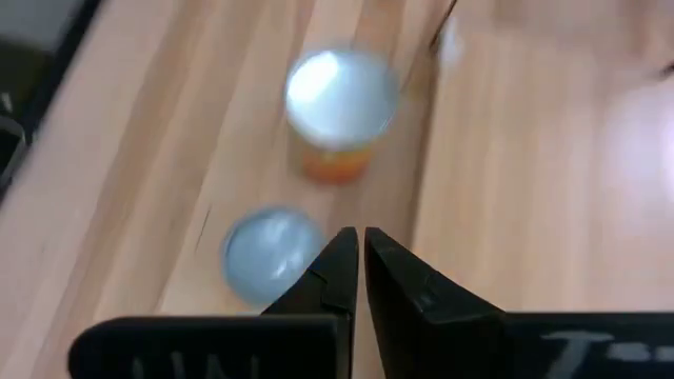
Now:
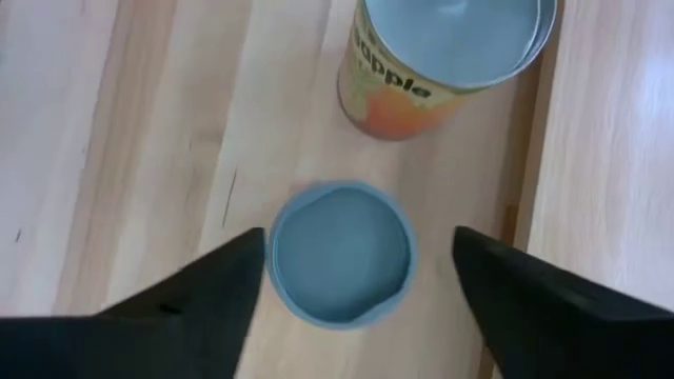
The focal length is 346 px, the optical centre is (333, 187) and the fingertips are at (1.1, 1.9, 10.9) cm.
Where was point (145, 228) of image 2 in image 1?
[139, 244]
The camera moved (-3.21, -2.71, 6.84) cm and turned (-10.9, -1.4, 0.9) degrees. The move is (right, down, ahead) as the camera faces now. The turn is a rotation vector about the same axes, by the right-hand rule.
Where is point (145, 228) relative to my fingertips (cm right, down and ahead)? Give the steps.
Match in image 1: (139, 244)
Lens distortion: small
Without the rotation = (139, 244) rotated by (10.9, 1.4, -0.9) degrees = (153, 180)
Shift in y = 180 - 228 = -48 px
Pixels from centre = 180 - 187 = -7 px
Depth = (focal length * move down - pixels from centre * move ahead) / shift = (346 * (-2.71) - (-7) * 6.84) / (-48) = (-937.66 - (-47.88)) / (-48) = -889.78 / (-48) = 18.5 cm
Right of the camera = (x - centre x) * depth / focal length = (145 - 333) * 18.5 / 346 = -10.1 cm
Down from the camera = (y - centre y) * depth / focal length = (228 - 187) * 18.5 / 346 = 2.2 cm
From the fingertips = (right, down, depth) - fingertips = (-10.1, 2.2, 18.5) - (1.1, 1.9, 10.9) = (-11.2, 0.3, 7.6) cm
Between the fingers? no
